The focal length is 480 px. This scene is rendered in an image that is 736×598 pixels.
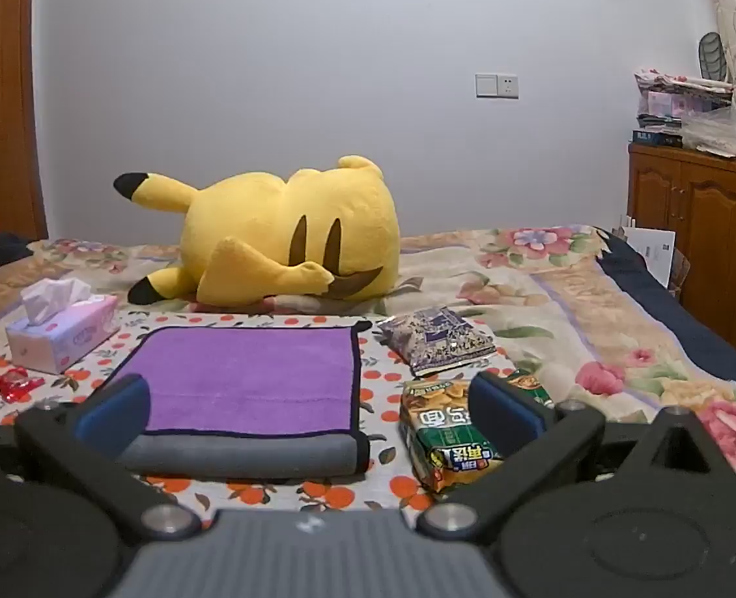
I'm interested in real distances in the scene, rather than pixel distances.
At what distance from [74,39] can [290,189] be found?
164.1cm

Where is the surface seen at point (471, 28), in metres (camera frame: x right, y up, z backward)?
(0.424, 1.019, -1.619)

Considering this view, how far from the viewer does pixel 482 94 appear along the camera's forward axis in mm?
1706

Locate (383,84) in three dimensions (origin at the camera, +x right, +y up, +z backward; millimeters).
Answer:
(74, 804, -1698)

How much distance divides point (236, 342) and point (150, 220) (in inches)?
59.21

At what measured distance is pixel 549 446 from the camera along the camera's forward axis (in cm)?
7.7

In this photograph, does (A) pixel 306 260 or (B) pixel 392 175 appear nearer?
(A) pixel 306 260

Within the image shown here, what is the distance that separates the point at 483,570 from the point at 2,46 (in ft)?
7.37

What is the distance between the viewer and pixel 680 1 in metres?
1.50

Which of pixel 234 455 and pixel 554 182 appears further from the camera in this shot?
pixel 554 182

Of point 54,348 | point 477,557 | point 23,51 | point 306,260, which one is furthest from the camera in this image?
point 23,51

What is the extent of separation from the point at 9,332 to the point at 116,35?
168.1cm

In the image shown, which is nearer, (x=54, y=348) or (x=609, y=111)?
(x=54, y=348)

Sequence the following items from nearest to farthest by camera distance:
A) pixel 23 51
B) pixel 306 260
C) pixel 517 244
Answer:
pixel 306 260, pixel 517 244, pixel 23 51

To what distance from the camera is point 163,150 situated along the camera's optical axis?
5.817 ft

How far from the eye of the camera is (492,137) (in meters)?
1.76

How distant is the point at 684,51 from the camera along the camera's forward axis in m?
1.58

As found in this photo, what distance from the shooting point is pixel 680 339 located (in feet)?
2.12

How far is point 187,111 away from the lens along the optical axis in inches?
67.78

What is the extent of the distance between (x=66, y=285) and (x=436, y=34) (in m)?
1.60

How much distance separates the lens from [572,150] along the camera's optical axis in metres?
1.77

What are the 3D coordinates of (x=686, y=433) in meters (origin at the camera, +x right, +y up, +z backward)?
(0.062, -0.027, -0.076)

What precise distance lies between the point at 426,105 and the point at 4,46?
1782mm
